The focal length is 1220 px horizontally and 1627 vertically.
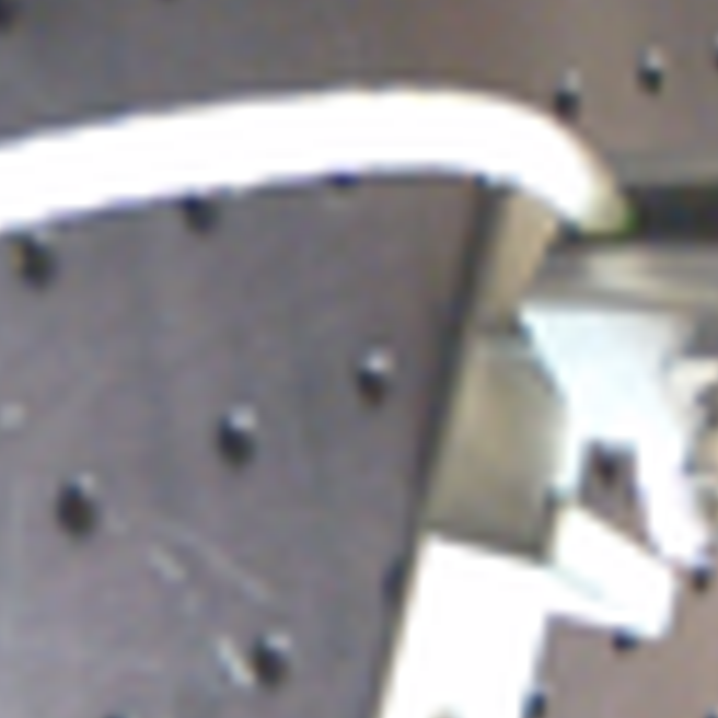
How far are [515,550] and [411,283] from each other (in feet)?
0.11

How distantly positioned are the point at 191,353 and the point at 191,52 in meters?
0.03

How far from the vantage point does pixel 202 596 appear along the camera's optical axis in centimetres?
16.1

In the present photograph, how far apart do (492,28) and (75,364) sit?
82 millimetres

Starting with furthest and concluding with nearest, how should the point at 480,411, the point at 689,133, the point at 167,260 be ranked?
the point at 689,133
the point at 480,411
the point at 167,260

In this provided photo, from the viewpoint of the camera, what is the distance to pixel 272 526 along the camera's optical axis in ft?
0.55

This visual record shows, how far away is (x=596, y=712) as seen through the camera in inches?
8.27

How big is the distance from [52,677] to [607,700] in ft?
0.35

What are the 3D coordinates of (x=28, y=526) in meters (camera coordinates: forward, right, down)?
(0.146, -0.041, 0.016)

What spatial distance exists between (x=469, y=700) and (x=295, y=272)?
0.06 m

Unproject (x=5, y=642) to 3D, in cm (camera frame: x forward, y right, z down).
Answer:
(14.4, -4.3, 2.6)

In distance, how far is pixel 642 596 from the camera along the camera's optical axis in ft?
0.60

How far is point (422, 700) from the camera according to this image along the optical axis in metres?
0.18

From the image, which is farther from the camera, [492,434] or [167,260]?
[492,434]

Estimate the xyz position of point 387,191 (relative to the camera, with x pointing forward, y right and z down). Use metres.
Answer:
(0.180, 0.004, -0.019)

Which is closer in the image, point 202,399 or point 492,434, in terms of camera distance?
point 202,399

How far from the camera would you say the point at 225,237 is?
0.16 m

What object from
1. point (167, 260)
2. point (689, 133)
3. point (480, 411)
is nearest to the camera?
point (167, 260)

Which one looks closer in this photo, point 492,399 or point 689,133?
point 492,399

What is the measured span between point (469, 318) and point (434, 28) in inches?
1.35

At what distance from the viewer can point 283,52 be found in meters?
0.17

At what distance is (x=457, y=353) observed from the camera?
18.8cm

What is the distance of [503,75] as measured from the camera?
0.637 ft
